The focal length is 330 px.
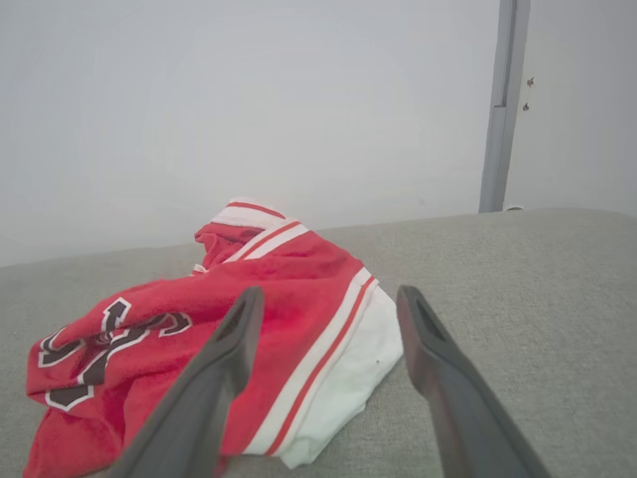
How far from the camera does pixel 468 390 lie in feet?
0.229

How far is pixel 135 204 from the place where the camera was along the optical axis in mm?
576

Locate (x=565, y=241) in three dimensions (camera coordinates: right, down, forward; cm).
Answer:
(26.1, 0.3, 34.0)

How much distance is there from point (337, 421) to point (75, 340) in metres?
0.156

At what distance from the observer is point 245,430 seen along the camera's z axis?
0.163 meters

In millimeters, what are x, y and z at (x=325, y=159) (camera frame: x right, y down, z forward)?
(11, -126, 518)

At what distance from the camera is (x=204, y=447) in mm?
69

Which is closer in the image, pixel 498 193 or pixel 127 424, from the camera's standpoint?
pixel 127 424

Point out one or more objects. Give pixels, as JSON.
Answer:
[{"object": "garment", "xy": [210, 325]}]

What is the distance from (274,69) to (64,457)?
464 millimetres

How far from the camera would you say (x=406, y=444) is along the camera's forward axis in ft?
0.615

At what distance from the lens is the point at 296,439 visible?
0.174m

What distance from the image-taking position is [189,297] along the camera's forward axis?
18.6 cm

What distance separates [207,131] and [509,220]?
444mm

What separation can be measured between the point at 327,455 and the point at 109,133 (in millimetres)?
554

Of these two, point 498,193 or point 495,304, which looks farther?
point 498,193

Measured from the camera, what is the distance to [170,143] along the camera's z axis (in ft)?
1.706

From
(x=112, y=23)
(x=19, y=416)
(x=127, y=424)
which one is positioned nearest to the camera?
(x=127, y=424)
